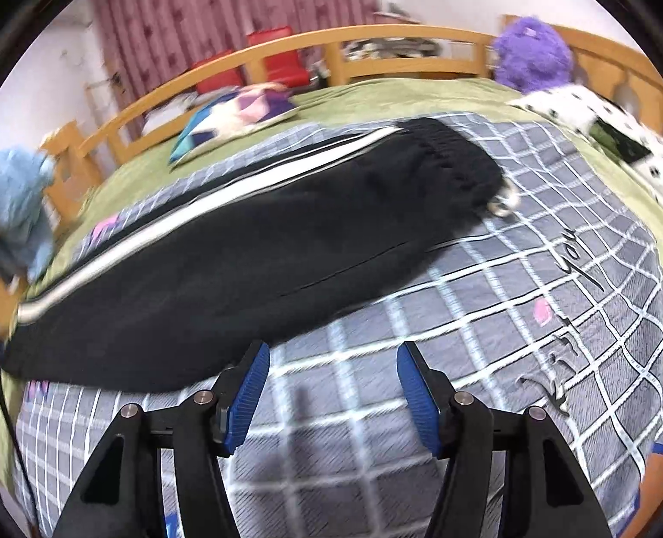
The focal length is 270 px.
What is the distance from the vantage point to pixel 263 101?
22.72 inches

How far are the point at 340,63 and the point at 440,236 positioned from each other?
0.915 metres

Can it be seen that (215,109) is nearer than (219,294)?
No

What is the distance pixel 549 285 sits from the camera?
162 mm

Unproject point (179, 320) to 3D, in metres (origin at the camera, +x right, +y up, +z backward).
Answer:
(-0.120, -0.040, -0.182)

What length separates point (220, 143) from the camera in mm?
573

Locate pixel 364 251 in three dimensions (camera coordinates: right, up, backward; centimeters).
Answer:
(2.4, 1.3, -19.1)

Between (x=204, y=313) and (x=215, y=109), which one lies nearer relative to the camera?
(x=204, y=313)

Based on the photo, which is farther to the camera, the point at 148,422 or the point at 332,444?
the point at 332,444

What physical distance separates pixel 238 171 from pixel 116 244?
0.237 metres

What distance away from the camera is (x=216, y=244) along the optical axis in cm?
24.3

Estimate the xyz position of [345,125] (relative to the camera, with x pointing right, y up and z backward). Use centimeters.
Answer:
(2.6, 26.9, -44.8)

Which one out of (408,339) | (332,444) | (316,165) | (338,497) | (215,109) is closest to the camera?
(338,497)

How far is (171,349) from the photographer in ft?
0.551

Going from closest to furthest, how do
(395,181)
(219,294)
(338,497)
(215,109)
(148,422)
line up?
(148,422) < (338,497) < (219,294) < (395,181) < (215,109)

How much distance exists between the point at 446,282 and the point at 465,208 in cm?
6.9

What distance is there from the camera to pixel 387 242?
0.192 metres

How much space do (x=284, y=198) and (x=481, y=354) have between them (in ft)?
0.744

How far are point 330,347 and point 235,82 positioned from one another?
2.151 metres

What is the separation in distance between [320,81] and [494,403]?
1825mm

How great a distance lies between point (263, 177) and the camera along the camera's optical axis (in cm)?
30.2

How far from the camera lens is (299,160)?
0.306 m

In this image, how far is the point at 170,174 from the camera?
55.5cm
